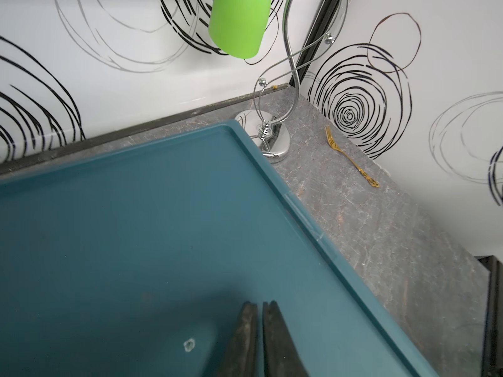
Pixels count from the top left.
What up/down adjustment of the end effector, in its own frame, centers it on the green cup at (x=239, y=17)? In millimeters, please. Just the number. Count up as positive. 155
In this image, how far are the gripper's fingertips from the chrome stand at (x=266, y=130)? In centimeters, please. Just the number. 43.0
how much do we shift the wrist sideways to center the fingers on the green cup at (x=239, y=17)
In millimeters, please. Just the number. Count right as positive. -26
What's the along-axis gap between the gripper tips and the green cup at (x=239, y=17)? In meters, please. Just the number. 0.289
